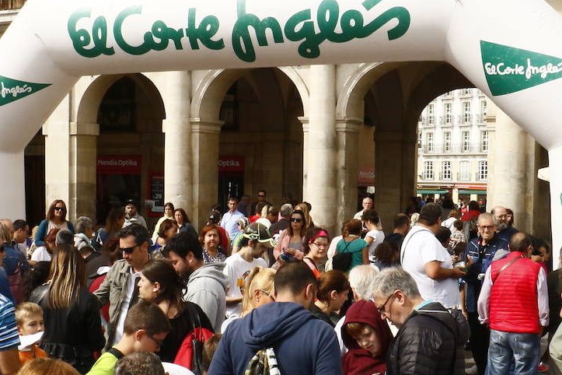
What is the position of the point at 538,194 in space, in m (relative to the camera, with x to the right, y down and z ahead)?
(5.92, 0.18, 20.05)

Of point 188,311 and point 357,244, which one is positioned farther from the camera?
point 357,244

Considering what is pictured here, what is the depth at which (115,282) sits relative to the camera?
6.65m

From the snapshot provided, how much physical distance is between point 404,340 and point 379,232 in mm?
6404

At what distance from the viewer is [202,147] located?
18.1 metres

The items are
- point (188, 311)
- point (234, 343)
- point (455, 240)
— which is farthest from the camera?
point (455, 240)

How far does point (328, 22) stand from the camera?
8718 millimetres

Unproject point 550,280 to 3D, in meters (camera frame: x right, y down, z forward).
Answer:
(2.45, 0.85, 7.87)

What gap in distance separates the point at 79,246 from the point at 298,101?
1485 centimetres

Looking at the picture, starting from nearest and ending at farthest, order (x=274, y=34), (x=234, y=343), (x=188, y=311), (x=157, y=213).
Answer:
(x=234, y=343)
(x=188, y=311)
(x=274, y=34)
(x=157, y=213)

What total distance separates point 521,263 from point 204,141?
11.3 m

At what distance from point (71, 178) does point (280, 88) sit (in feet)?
22.5

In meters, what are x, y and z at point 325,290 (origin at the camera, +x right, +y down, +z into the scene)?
(0.29, 0.67, 5.61)

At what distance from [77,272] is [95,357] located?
832 mm

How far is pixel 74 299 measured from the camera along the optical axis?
5.74 m

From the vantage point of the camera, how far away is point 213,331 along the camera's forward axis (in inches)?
228

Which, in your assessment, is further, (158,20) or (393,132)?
(393,132)

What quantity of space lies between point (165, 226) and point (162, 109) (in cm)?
1451

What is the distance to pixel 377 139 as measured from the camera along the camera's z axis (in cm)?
2390

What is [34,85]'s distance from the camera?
1032 centimetres

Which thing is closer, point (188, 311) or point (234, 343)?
point (234, 343)

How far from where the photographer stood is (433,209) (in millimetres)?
8207

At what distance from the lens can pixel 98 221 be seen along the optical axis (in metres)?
24.2
